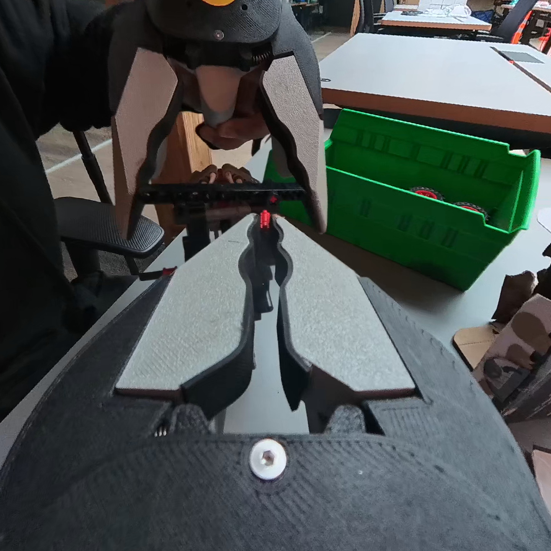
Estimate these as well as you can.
[request] Camera-to-spot at pixel (295, 320) range?
[reply] Roughly 8.2 centimeters.
[request] What distance is the spot at pixel (511, 263) from the camera at?
[reply] Roughly 39.9 centimeters.
[request] Along the viewing direction, how far away is the spot at pixel (62, 118)?
[reply] Roughly 34.4 centimeters.
[request] camera distance: the spot at pixel (232, 270) less than the spot at pixel (388, 0)?
[reply] Yes.
[request] So how far away from us is the spot at pixel (517, 26) in this picture?
[reply] Roughly 232.6 centimeters.
[request] Need depth of the spot at pixel (400, 241) from the camera.
[reply] Roughly 36.4 centimeters.
